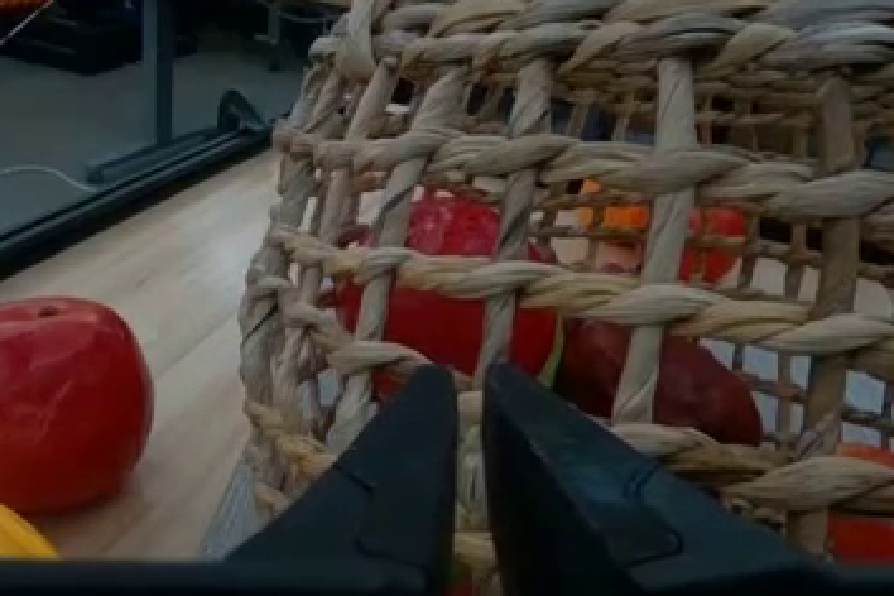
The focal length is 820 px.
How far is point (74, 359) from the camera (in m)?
0.302
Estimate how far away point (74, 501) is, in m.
0.312
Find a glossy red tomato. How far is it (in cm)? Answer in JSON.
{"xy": [41, 397], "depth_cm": 29.6}
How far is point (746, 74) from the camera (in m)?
0.110
